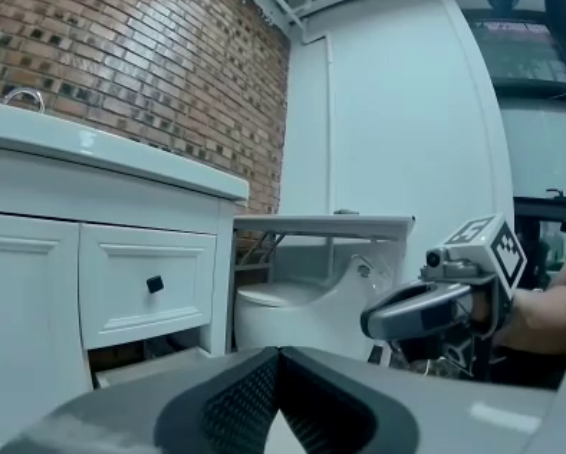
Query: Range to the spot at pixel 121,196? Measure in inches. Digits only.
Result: 12.8
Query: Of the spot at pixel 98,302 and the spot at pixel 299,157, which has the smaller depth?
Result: spot at pixel 98,302
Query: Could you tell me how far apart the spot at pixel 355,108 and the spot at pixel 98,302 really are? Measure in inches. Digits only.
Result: 60.9
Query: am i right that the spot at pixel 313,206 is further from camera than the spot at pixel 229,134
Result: Yep
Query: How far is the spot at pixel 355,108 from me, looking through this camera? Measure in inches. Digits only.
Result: 50.3
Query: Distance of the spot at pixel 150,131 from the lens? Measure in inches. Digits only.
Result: 30.0
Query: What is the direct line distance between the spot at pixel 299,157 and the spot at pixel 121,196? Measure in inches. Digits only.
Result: 49.9
